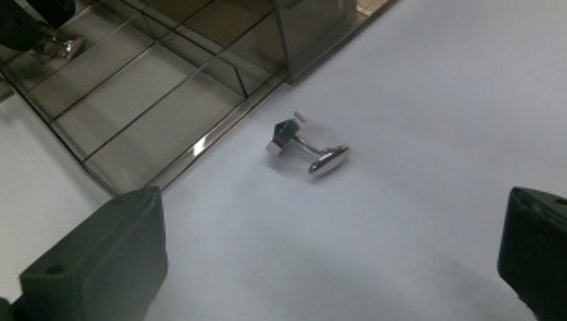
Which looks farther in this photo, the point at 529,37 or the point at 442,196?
the point at 529,37

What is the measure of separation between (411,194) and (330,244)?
0.032 m

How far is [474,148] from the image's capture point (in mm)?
138

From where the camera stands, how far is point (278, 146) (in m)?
0.147

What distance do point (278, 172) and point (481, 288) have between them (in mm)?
76

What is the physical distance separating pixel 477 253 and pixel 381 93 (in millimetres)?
74

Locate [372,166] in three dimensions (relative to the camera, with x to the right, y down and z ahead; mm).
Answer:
(32, 2, 142)

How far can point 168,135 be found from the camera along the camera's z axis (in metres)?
0.169

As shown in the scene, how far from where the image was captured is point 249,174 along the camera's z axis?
150 mm

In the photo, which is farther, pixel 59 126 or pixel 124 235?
pixel 59 126

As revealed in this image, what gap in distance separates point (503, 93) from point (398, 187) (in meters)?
0.059

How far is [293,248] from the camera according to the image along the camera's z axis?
0.128 meters

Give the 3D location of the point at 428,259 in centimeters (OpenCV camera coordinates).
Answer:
(4.3, 3.0, 11.7)

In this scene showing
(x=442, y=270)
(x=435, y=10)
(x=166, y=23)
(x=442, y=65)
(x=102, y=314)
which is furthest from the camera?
(x=166, y=23)

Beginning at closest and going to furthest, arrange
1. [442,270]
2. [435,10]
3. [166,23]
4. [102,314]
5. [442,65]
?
1. [102,314]
2. [442,270]
3. [442,65]
4. [435,10]
5. [166,23]

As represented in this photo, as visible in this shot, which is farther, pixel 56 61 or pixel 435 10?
pixel 56 61

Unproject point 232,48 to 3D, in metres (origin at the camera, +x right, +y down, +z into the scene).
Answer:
(-0.019, -0.041, 0.151)

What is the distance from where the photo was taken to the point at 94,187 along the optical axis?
0.529 feet

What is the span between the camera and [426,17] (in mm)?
185

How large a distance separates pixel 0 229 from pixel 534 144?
0.200 metres

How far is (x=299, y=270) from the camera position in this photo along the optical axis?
123mm

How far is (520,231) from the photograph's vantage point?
0.082 metres

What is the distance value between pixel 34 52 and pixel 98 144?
0.097 m
